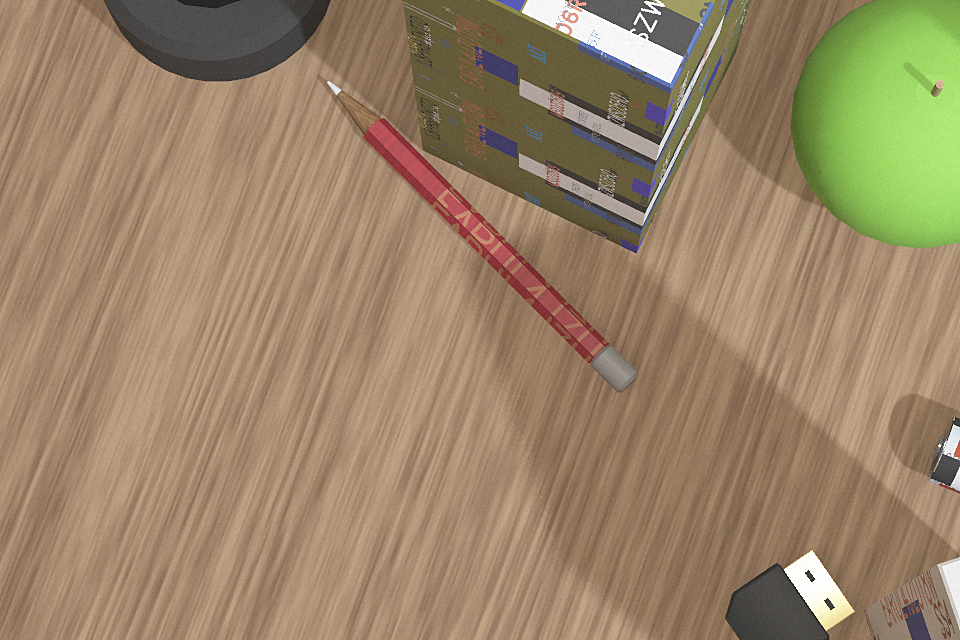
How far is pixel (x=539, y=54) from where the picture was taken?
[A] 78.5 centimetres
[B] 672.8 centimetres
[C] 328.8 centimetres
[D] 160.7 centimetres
A
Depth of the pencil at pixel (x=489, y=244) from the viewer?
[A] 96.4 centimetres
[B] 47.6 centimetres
A
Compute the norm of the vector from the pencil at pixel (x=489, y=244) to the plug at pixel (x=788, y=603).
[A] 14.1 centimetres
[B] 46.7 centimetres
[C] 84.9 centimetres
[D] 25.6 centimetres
A
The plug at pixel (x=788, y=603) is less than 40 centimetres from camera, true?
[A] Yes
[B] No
B
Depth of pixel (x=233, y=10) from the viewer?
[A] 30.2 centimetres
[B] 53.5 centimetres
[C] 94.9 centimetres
C
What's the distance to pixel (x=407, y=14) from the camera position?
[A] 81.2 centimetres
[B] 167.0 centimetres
A
